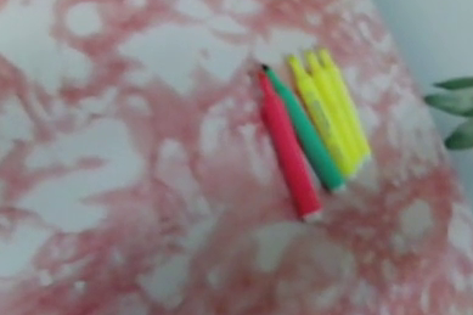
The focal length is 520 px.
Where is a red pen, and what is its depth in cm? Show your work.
Position in the image: (277, 121)
Endpoints: (260, 72), (312, 219)
Apparent span = sqrt((312 - 260)**2 + (219 - 72)**2) = 156 px
Real span ~ 12.3 cm
Distance from the camera = focal length * real span / apparent span = 520 * 12.3 / 156 = 41.0 cm
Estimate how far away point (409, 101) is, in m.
0.627
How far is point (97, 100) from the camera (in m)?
0.299
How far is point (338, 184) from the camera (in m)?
0.428
